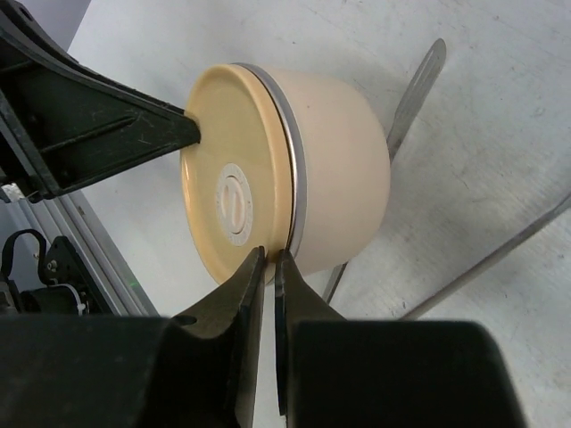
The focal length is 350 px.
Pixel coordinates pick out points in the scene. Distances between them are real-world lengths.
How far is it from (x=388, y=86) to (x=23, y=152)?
23.6 centimetres

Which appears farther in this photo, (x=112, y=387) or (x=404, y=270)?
(x=404, y=270)

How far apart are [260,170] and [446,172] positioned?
0.485 feet

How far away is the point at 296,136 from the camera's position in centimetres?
14.9

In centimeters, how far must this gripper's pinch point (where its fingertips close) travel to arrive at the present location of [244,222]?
3.4

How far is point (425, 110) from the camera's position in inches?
9.77

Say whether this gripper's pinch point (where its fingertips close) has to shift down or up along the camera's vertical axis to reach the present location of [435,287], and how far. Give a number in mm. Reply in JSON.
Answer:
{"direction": "down", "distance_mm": 31}

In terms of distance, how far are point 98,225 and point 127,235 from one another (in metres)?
0.06

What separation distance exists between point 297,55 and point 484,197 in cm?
18.8

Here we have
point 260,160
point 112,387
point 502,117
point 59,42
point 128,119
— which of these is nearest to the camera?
point 112,387

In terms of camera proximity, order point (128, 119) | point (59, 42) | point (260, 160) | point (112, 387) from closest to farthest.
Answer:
point (112, 387) < point (260, 160) < point (128, 119) < point (59, 42)

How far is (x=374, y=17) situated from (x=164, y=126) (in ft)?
0.61

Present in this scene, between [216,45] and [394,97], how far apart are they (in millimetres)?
190

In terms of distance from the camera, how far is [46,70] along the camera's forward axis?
173mm

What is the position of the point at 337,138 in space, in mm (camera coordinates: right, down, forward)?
(24, -38, 164)

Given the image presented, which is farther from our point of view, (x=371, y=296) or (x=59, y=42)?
(x=59, y=42)

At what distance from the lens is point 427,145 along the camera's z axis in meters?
0.25

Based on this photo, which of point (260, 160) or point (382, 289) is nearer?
point (260, 160)

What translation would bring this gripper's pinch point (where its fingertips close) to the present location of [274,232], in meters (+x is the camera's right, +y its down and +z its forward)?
(0.001, -0.011, 0.002)

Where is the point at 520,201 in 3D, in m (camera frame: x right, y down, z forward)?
(0.149, -0.012, 0.219)

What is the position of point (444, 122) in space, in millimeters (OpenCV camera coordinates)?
(111, -67, 241)

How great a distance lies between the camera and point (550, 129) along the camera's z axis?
212 mm

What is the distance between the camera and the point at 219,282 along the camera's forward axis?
197 millimetres

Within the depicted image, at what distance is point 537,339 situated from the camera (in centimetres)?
21.3

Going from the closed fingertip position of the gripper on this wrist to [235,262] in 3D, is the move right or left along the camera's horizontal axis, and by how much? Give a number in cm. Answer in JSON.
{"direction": "left", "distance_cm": 2.1}

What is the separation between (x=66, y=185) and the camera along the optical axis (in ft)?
0.61

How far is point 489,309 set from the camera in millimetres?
226
